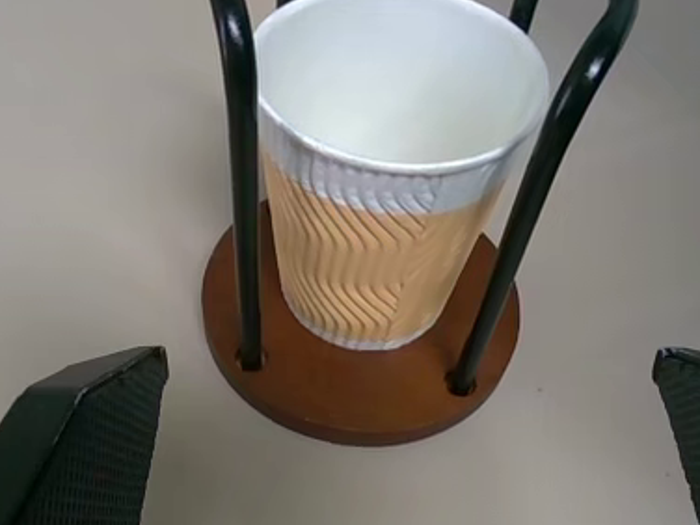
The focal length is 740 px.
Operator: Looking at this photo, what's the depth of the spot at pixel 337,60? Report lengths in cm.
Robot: Roughly 20.0 centimetres
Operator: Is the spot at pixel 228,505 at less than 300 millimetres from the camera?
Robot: Yes
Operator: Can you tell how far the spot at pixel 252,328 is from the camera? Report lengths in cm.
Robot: Roughly 20.6 centimetres
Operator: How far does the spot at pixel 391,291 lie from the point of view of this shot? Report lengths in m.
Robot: Roughly 0.196 metres
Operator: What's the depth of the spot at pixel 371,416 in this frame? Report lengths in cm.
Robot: Roughly 21.6 centimetres
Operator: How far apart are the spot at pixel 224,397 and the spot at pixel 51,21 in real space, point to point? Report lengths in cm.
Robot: Roughly 20.6 centimetres
